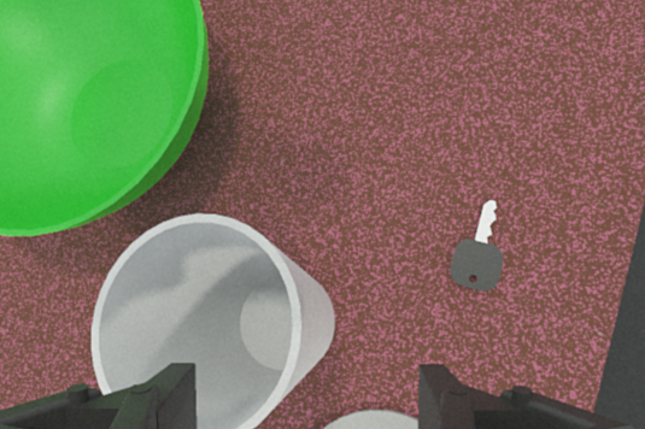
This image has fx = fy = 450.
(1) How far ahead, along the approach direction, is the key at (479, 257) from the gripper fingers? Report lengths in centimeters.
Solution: About 10.2 centimetres.
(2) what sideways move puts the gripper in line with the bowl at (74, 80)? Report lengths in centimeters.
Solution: 17.3 centimetres to the left.
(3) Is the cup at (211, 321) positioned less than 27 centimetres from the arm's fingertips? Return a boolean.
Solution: True
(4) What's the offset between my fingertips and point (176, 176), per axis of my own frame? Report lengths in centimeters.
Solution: 9.3 centimetres to the left; 6.7 centimetres up; 15.7 centimetres forward.
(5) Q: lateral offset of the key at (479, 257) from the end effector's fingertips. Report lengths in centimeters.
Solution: 7.9 centimetres to the right.
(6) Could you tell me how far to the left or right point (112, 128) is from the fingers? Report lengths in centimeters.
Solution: 14.0 centimetres to the left.
